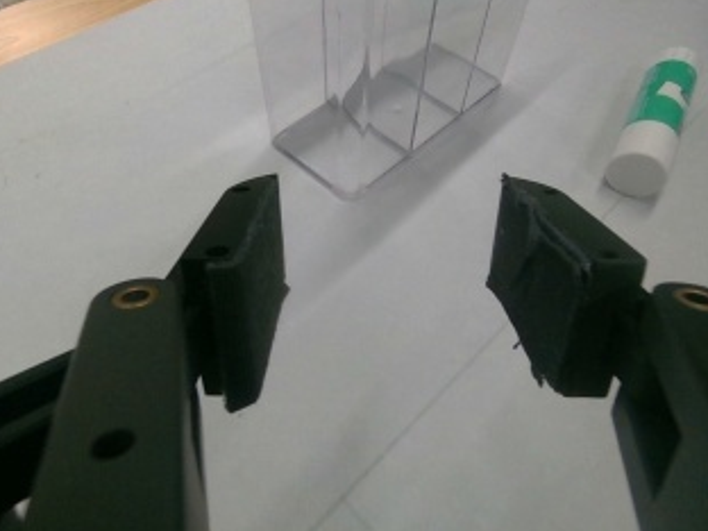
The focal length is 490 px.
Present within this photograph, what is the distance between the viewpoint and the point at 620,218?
8.86 inches

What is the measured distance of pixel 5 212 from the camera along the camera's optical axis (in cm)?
22.3

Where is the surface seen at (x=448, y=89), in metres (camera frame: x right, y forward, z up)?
(0.044, 0.231, 0.083)

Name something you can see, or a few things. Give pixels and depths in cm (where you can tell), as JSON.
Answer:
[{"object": "clear box", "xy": [386, 85]}, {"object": "glue stick", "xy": [656, 119], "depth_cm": 22.4}]

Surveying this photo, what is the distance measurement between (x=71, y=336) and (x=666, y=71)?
0.30m

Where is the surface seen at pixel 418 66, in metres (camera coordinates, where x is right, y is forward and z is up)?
(0.026, 0.200, 0.081)

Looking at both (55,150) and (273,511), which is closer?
(273,511)

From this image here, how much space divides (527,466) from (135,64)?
0.947 feet

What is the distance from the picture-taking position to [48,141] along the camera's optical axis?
9.79 inches

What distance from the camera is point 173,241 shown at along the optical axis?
215 millimetres

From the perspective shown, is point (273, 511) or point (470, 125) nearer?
point (273, 511)

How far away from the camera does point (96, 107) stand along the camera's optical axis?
26.3cm

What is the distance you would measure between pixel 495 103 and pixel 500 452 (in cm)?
18.4

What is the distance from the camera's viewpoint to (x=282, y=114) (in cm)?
22.4

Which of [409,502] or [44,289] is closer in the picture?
[409,502]

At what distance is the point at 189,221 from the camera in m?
0.22

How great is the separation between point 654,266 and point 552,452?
0.10m

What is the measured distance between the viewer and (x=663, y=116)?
0.736 feet
